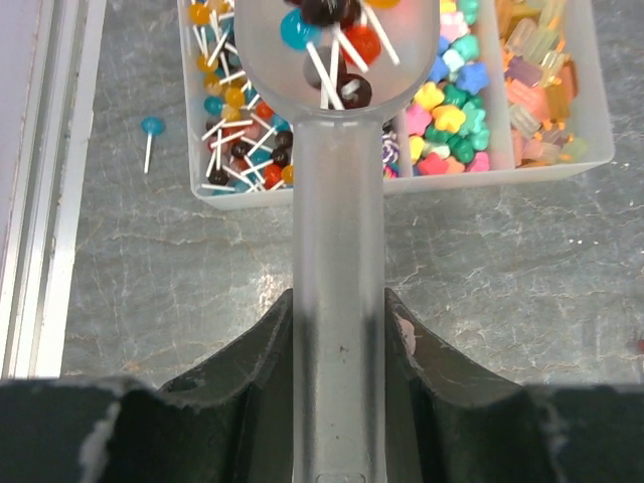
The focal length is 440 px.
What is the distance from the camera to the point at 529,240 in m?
0.34

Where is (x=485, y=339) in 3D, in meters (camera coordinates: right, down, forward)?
(0.128, 0.077, 0.334)

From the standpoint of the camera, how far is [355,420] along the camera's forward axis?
11.5 centimetres

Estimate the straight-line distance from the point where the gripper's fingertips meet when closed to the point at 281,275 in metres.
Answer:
0.19

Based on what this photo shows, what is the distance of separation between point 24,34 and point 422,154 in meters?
0.35

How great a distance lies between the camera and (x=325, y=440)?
4.49 inches

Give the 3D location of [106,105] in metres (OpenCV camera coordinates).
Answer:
(-0.168, -0.106, 0.347)

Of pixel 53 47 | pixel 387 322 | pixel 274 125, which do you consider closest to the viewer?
pixel 387 322

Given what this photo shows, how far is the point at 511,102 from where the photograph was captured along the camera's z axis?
1.046 feet

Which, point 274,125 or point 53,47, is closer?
point 274,125

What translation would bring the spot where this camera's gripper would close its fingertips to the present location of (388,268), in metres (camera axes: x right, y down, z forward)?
(0.046, 0.002, 0.189)

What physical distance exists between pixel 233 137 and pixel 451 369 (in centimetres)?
28.1

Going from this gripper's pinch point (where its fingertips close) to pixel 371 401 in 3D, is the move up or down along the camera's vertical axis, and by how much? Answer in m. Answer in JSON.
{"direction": "down", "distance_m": 0.024}

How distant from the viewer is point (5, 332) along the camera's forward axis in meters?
0.36

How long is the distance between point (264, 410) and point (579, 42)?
35.3 cm

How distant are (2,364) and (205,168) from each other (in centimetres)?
23.8

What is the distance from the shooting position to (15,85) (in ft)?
1.23

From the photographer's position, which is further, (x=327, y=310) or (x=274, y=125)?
(x=274, y=125)

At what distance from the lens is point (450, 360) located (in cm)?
8.4

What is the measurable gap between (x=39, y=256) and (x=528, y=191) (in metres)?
0.40

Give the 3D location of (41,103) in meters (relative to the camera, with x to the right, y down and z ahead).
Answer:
(-0.229, -0.113, 0.367)

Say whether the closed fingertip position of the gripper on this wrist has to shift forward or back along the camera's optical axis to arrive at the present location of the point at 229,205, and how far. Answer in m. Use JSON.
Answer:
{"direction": "forward", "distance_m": 0.173}

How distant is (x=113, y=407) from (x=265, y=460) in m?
0.04

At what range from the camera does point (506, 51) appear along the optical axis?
12.76 inches

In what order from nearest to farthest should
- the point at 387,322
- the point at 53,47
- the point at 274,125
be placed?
1. the point at 387,322
2. the point at 274,125
3. the point at 53,47

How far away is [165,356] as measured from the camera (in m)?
0.33

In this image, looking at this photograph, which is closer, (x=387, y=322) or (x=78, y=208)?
(x=387, y=322)
